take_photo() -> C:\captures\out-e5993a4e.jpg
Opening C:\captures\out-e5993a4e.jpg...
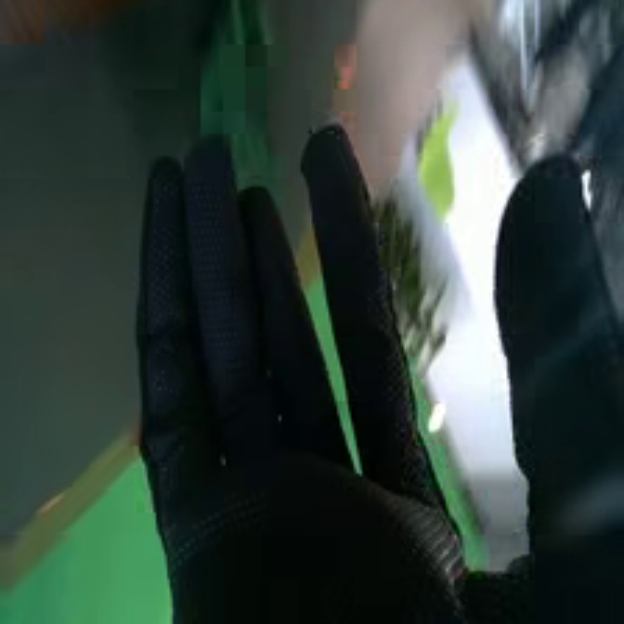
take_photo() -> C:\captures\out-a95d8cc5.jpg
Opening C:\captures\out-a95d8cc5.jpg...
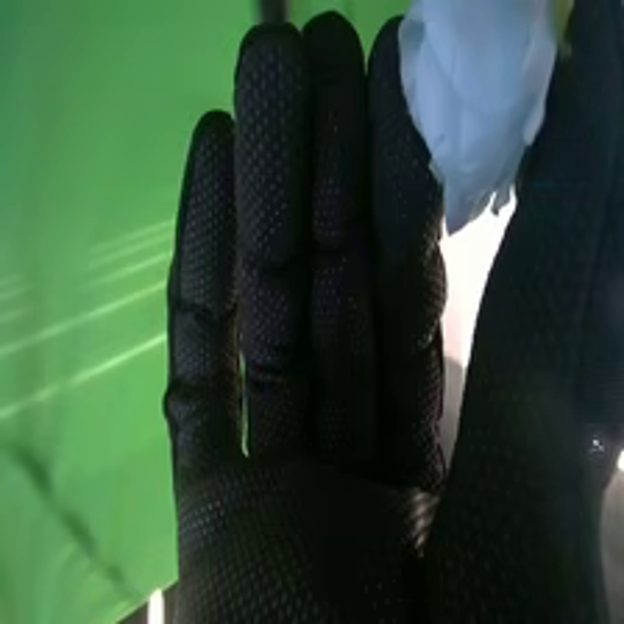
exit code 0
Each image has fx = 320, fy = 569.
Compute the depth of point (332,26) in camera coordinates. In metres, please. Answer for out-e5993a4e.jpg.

Point (332,26) appears at a camera distance of 0.20 meters.

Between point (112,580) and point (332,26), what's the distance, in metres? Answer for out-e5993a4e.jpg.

In the real scene, point (112,580) and point (332,26) are separated by 1.37 meters, point to point.

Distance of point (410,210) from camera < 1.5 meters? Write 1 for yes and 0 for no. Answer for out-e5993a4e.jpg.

0

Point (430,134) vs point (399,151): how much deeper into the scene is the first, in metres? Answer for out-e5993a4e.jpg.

The additional distance from the camera to point (430,134), beyond point (399,151), is 2.70 meters.

